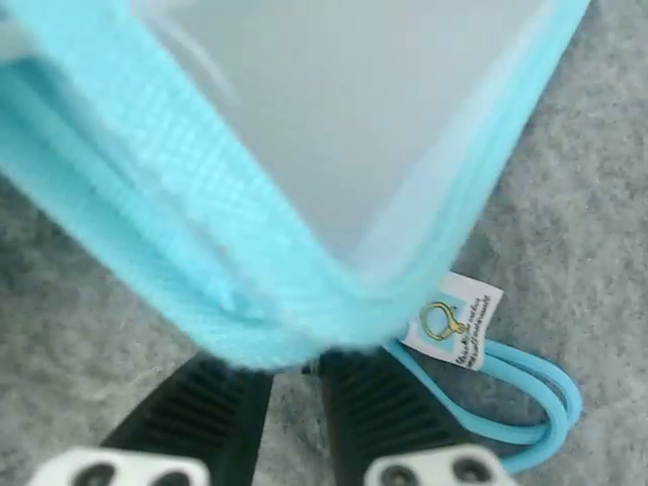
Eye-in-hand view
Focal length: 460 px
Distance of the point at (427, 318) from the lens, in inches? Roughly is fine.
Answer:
6 in
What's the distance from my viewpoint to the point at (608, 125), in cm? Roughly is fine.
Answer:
18 cm
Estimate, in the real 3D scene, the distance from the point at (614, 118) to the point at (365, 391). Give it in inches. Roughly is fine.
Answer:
6 in
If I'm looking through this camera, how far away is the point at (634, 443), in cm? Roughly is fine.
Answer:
17 cm
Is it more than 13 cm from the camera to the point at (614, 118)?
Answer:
yep
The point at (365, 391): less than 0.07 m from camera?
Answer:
nope
